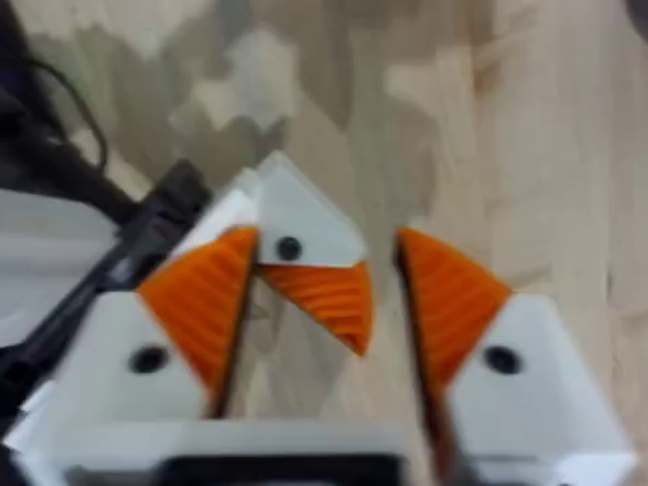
Tell me the distance from the viewpoint to the spot at x=157, y=263.
a. 56.4cm
b. 17.9cm
c. 31.8cm
d. 10.1cm
Answer:
b
What's the camera's distance to the spot at x=578, y=226?
a. 38.7cm
b. 88.6cm
c. 58.5cm
Answer:
a
Is the spot at x=251, y=146 nearer the camera than the spot at x=247, y=455, or is it the reverse?
a. the spot at x=247, y=455
b. the spot at x=251, y=146
Answer:
a
